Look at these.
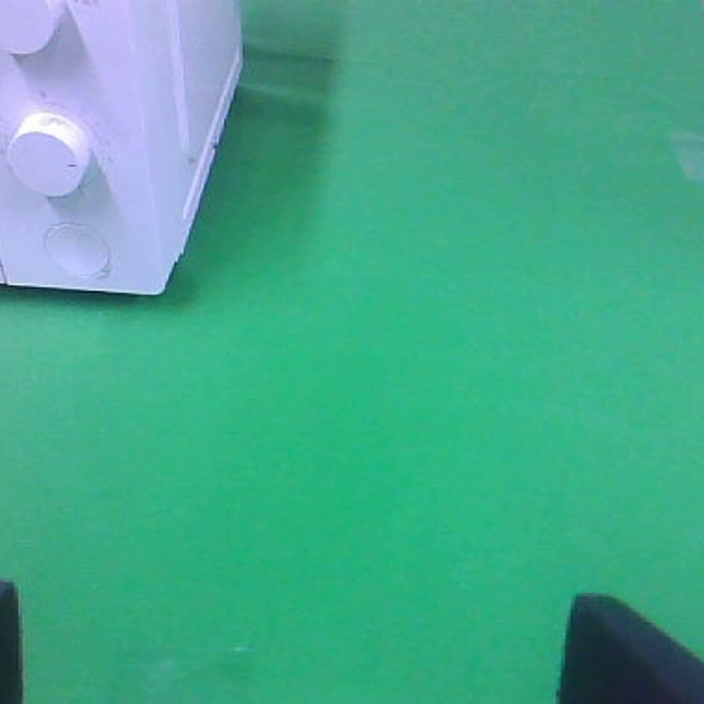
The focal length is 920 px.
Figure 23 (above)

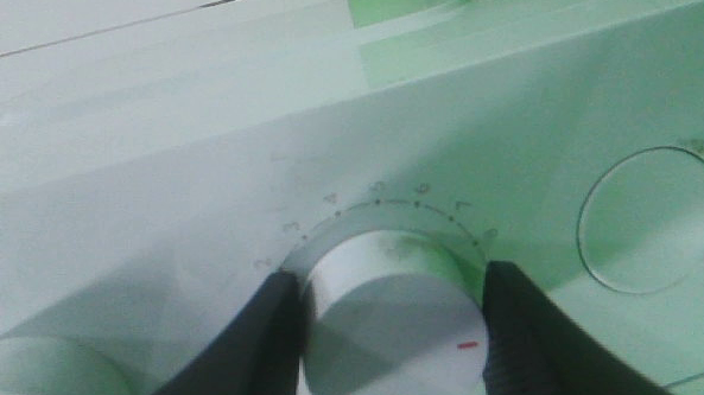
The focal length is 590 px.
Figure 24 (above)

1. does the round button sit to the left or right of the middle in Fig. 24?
Right.
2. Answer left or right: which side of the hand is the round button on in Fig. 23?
Left.
